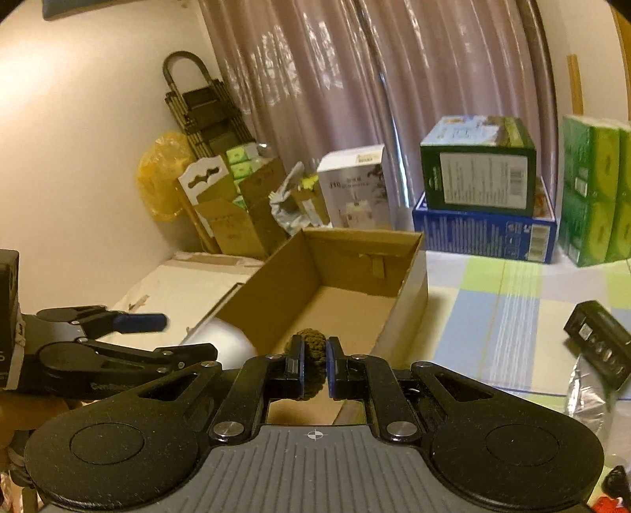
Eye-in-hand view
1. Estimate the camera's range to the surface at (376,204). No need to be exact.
Approx. 0.58 m
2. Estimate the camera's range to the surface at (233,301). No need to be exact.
Approx. 0.39 m
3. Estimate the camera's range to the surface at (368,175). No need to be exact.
Approx. 0.55 m
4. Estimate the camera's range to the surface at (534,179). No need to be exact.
Approx. 0.36 m
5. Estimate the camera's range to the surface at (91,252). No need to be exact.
Approx. 1.24 m
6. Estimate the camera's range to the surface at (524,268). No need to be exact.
Approx. 0.44 m
